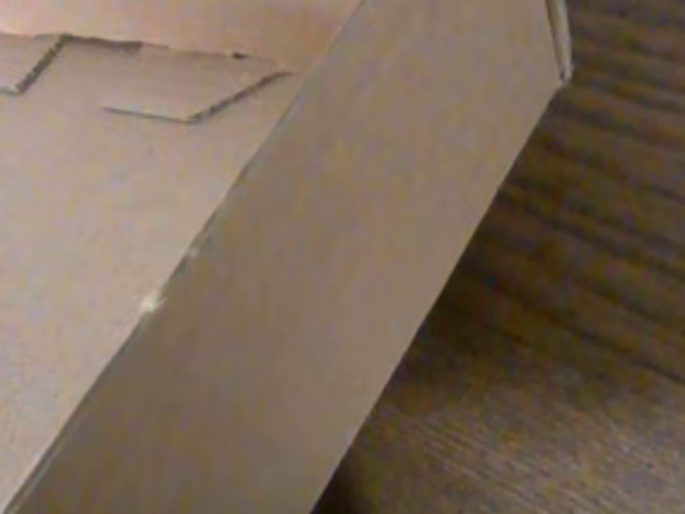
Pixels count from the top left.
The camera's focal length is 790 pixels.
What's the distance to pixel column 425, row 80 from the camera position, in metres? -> 0.080m
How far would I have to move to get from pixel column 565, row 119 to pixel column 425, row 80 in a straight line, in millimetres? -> 51mm
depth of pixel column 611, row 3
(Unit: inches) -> 4.7in
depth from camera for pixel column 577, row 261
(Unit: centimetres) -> 12.3cm
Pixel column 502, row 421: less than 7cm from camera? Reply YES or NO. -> NO
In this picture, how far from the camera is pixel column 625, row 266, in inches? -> 4.7in
